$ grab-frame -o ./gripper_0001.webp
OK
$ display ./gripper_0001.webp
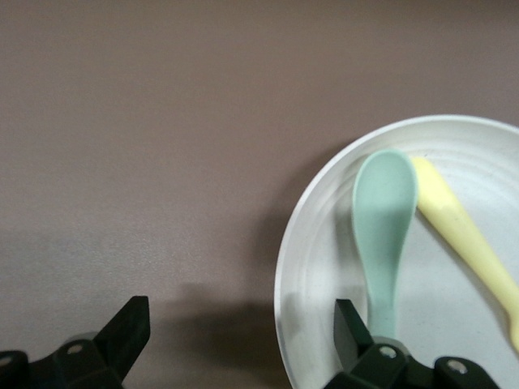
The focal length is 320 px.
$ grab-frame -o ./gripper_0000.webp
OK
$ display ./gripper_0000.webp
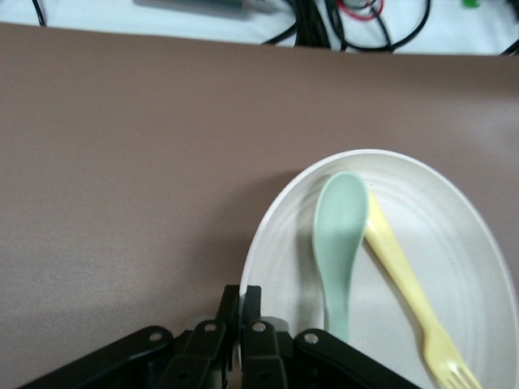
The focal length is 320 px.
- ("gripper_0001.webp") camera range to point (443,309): 18.4 cm
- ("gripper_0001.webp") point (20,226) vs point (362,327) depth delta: 6.6 cm
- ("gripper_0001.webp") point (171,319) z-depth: 18.2 cm
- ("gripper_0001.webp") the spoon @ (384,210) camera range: 17.7 cm
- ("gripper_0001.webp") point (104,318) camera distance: 18.1 cm
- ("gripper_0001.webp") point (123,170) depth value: 19.6 cm
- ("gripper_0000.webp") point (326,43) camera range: 27.4 cm
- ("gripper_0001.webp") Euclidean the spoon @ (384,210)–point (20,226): 21.6 cm
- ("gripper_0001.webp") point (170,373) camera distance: 17.7 cm
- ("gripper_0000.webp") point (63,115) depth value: 21.7 cm
